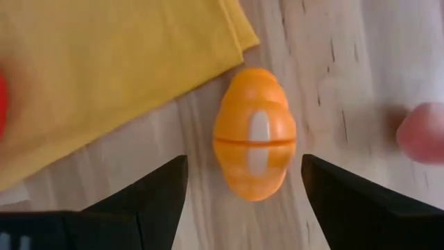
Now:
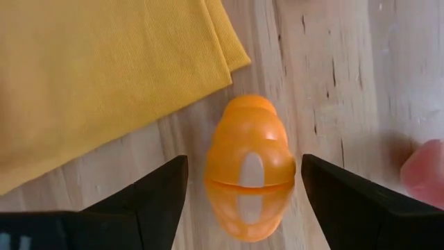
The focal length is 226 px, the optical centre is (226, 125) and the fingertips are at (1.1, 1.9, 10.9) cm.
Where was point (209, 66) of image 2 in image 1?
[223, 45]
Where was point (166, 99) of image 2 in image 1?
[186, 78]
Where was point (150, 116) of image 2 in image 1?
[171, 94]
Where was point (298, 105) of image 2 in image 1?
[302, 79]
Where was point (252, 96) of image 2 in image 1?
[258, 69]
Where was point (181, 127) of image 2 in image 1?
[199, 107]
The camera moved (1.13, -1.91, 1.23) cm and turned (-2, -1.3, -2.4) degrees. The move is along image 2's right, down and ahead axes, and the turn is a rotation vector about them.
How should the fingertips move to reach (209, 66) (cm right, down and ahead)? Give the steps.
In image 1: (223, 45)
Lens distortion: small
With the camera's turn undone = (223, 45) rotated by (2, 1.3, 2.4) degrees = (232, 36)
Parallax in y = 36 − 66 = -30 px
Pixels from centre = 36 − 125 = -89 px
Depth = (focal length × move down − pixels from centre × move ahead) / parallax = (226 × (-1.91) − (-89) × 1.23) / (-30) = (-431.66 − (-109.47)) / (-30) = -322.19 / (-30) = 10.7 cm
Right of the camera = (x − centre x) × depth / focal length = (209 − 226) × 10.7 / 226 = -0.8 cm
Down from the camera = (y − centre y) × depth / focal length = (66 − 125) × 10.7 / 226 = -2.8 cm
Offset = (right, down, depth) − fingertips = (-0.8, -2.8, 10.7) − (1.1, 1.9, 10.9) = (-1.9, -4.7, -0.2) cm
Would the fingertips close on that exact spot? no
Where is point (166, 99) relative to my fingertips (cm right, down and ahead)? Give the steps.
In image 1: (186, 78)
Lens distortion: small
With the camera's turn undone = (186, 78) rotated by (2, 1.3, 2.4) degrees = (193, 68)
Parallax in y = 68 − 99 = -31 px
Pixels from centre = 68 − 125 = -57 px
Depth = (focal length × move down − pixels from centre × move ahead) / parallax = (226 × (-1.91) − (-57) × 1.23) / (-31) = (-431.66 − (-70.11)) / (-31) = -361.55 / (-31) = 11.7 cm
Right of the camera = (x − centre x) × depth / focal length = (166 − 226) × 11.7 / 226 = -3.1 cm
Down from the camera = (y − centre y) × depth / focal length = (99 − 125) × 11.7 / 226 = -1.3 cm
Offset = (right, down, depth) − fingertips = (-3.1, -1.3, 11.7) − (1.1, 1.9, 10.9) = (-4.2, -3.2, 0.8) cm
Would the fingertips close on that exact spot? no
